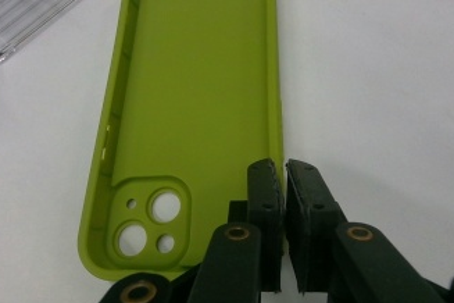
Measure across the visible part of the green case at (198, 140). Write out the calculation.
Real size: about 7.4 cm
Endpoints: (100, 123), (282, 156)
Size in pixels = sqrt((282 - 100)^2 + (156 - 123)^2) = 185 px
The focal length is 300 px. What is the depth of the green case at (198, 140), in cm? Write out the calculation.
Depth = focal length * real size / size in pixels = 300 * 7.4 / 185 = 12.0 cm
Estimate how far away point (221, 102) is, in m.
0.121
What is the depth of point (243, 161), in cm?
11.0
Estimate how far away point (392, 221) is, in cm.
11.2
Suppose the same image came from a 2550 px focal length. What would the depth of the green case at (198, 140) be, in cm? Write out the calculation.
Depth = focal length * real size / size in pixels = 2550 * 7.4 / 185 = 102.0 cm
